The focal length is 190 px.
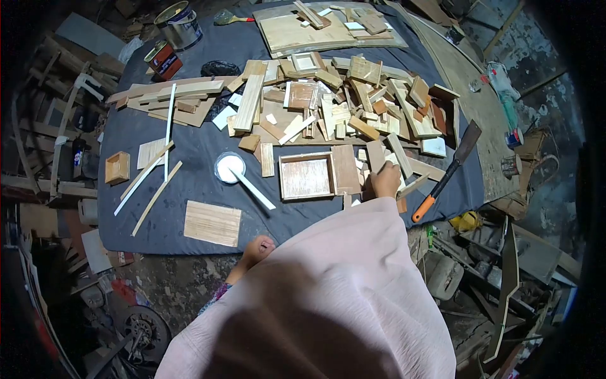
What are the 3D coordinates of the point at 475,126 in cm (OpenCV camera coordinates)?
(83.7, -30.1, 57.0)

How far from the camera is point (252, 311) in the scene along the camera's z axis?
20.1 centimetres

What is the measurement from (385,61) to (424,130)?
385 mm

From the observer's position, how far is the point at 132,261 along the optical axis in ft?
4.216

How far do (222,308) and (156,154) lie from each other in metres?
0.618

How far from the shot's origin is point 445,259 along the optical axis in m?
0.975

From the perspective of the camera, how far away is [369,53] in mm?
642

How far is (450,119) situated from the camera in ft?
1.861

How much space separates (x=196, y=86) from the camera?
0.570 metres

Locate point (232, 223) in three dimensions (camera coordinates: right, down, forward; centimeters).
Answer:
(-19.1, 9.7, 55.4)

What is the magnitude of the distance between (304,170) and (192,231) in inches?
16.04

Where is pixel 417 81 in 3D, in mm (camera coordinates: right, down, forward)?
(423, -380, 494)

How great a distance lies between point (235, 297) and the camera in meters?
0.238

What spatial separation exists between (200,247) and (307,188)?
0.392 metres

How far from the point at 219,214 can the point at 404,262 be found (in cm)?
51.0

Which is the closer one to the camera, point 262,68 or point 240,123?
point 240,123

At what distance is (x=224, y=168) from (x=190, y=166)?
15.1 cm

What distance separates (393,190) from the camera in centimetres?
45.4

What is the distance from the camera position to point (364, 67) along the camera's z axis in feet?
1.579
